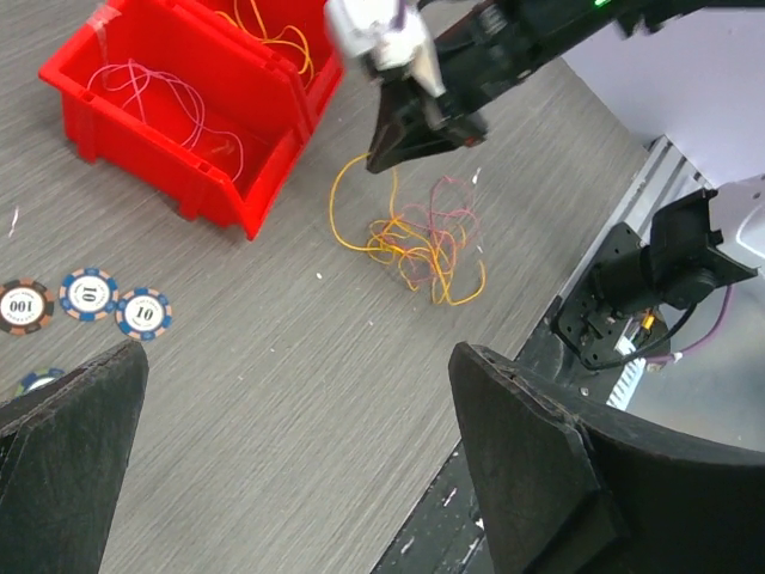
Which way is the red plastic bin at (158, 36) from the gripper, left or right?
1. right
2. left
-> 2
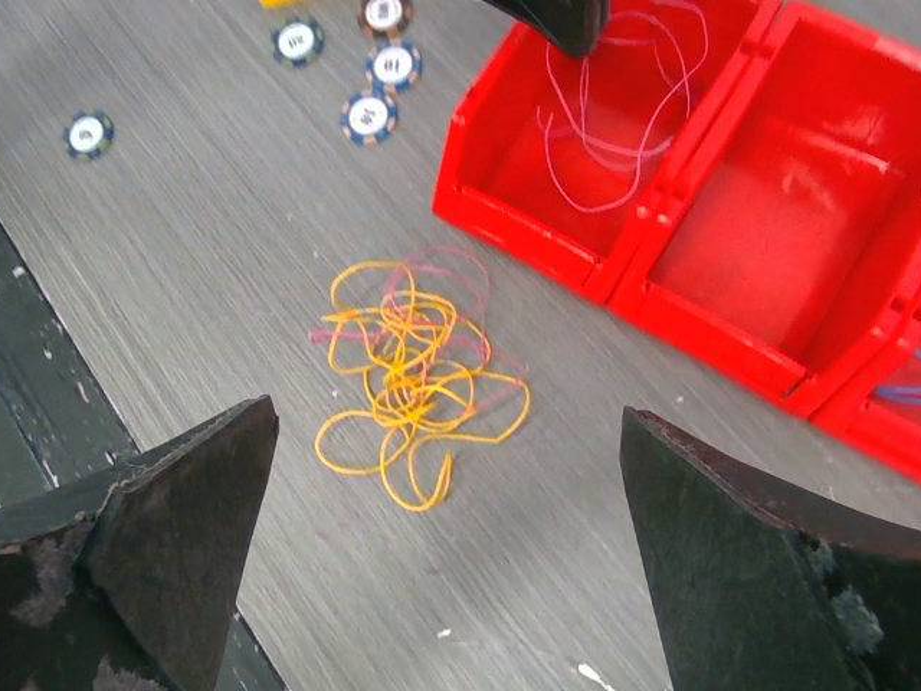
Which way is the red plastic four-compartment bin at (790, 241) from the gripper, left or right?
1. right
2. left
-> 1
